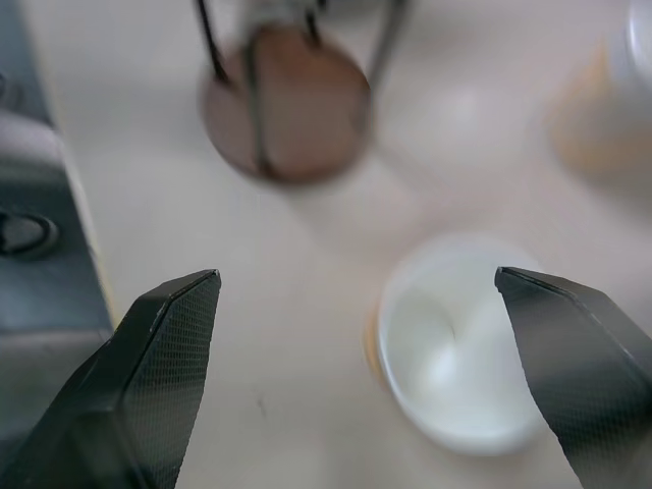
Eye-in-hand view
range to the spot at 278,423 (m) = 0.20
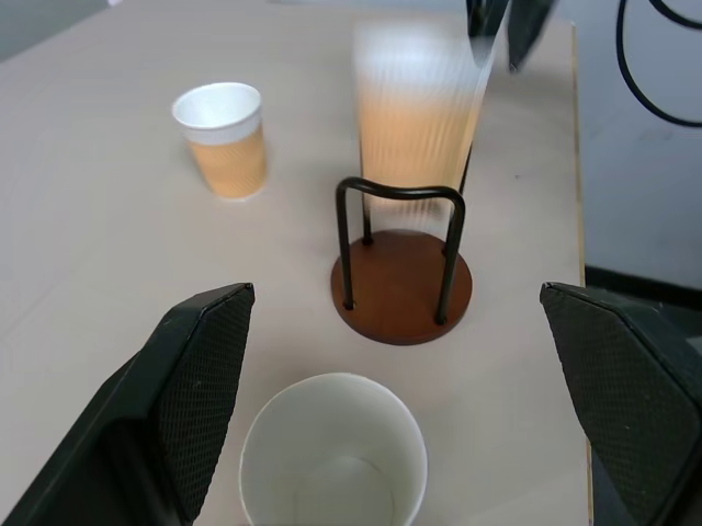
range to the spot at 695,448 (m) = 0.06
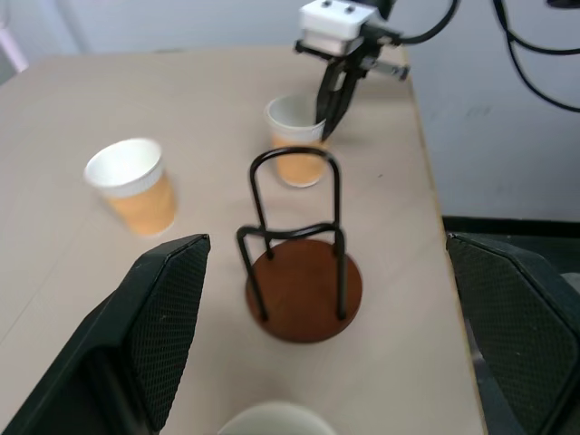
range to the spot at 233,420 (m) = 0.18
